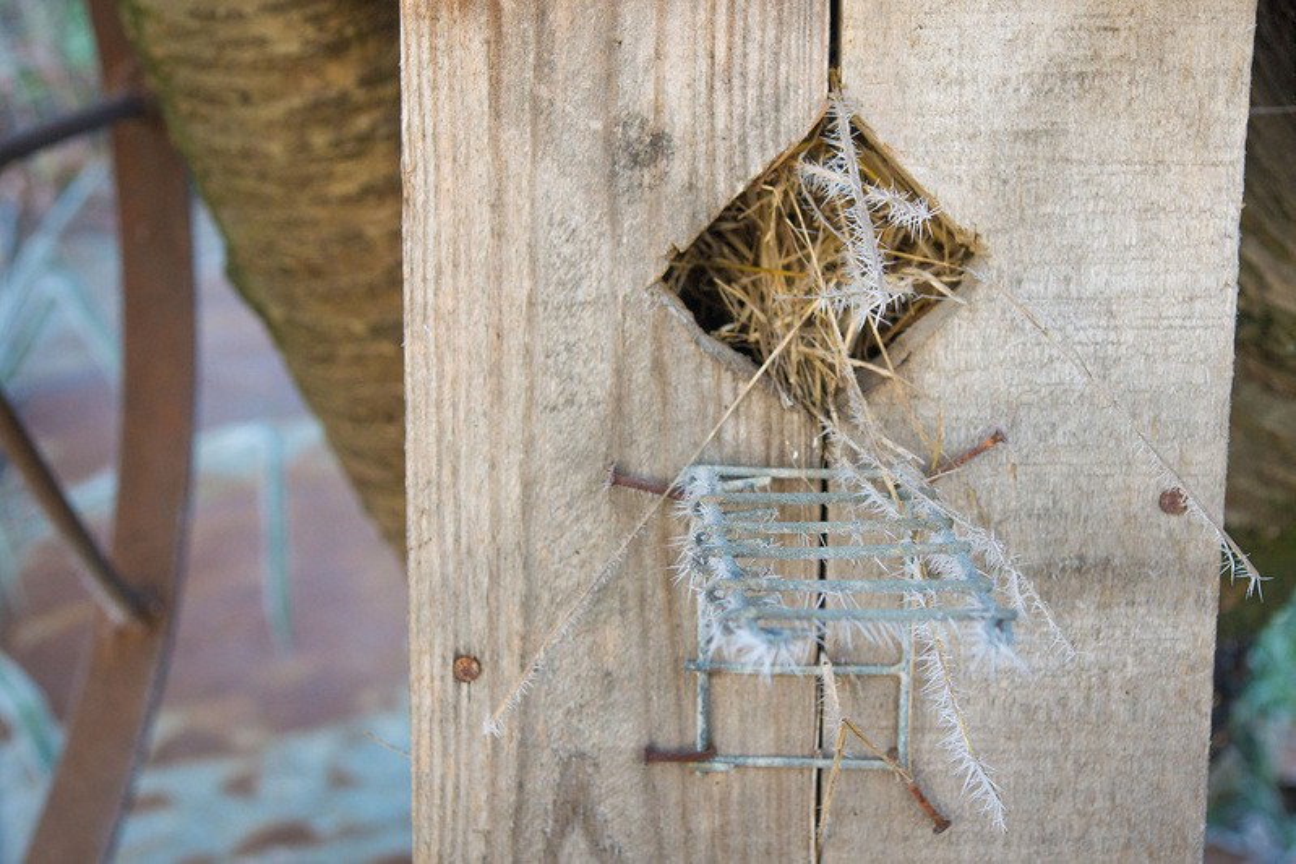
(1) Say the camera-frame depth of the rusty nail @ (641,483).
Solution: 43 centimeters, roughly.
